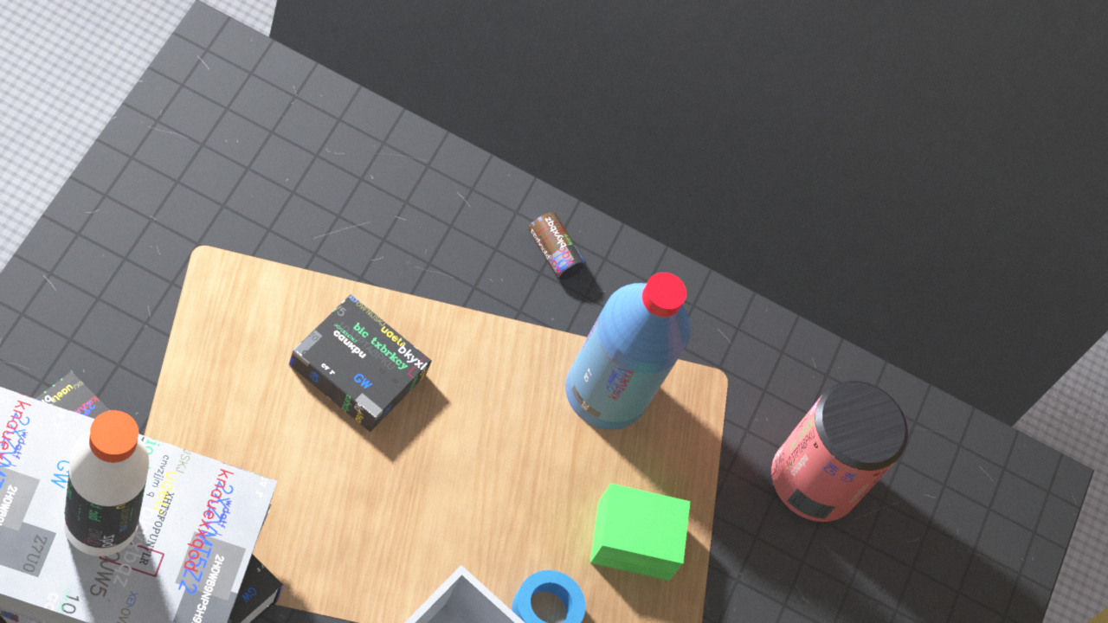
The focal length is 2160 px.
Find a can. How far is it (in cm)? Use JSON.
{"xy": [839, 451], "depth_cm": 160.2}
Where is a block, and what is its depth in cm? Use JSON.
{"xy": [640, 532], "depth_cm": 161.3}
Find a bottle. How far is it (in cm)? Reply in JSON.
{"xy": [629, 352], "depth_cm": 158.6}
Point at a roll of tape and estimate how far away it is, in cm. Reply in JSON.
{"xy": [552, 586], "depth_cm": 160.2}
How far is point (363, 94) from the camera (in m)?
1.782
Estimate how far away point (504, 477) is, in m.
1.648
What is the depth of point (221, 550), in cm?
148.3
